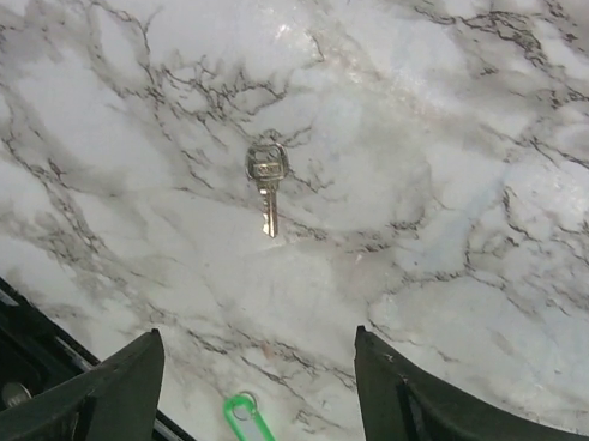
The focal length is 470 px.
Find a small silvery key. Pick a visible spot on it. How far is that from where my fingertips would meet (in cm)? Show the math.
Where the fingertips would meet: at (258, 344), depth ≈ 14.9 cm
Small silvery key: at (265, 158), depth ≈ 27.3 cm
Forward = object depth − fingertip depth = 27.3 − 14.9 = 12.4 cm
Right of the fingertips ≈ -0.1 cm
Down from the fingertips ≈ -9.1 cm
Total distance = √(forward² + right² + down²) = √(12.4² + (-0.1)² + (-9.1)²) = 15.4 cm
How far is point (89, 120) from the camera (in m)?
0.304
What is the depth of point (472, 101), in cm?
23.4
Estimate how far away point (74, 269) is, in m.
0.333
